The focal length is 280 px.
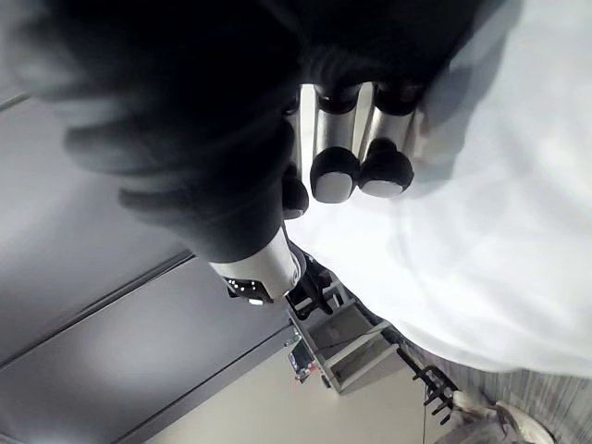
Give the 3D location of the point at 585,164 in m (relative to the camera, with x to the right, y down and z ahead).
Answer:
(0.078, -0.018, 0.072)

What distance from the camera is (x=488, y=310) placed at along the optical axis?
0.394 ft

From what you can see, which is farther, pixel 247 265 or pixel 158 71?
pixel 247 265

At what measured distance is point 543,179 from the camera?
3.22 inches

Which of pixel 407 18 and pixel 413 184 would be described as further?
pixel 413 184

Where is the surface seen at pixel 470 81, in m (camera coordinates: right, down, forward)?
(0.055, -0.046, 0.084)

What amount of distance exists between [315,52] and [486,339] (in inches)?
5.61

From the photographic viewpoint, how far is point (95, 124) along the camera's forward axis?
1.87 inches

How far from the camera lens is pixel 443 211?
0.374 ft

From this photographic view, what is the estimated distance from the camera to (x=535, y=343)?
4.48 inches

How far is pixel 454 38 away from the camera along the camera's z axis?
70mm

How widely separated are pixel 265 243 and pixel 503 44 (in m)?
0.084

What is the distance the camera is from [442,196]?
11.1cm

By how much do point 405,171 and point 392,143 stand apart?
1.4 centimetres

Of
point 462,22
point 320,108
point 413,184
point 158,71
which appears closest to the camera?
point 158,71

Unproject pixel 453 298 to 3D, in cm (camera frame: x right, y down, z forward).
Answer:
(7.8, 3.1, 13.1)

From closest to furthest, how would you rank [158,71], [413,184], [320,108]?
[158,71] → [320,108] → [413,184]

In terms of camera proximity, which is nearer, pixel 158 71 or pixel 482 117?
pixel 158 71

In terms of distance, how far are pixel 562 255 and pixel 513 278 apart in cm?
1.8

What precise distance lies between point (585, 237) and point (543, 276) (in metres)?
0.019

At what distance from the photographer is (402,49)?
6.6 centimetres

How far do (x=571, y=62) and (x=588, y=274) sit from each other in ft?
0.209

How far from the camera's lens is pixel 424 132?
0.100 meters
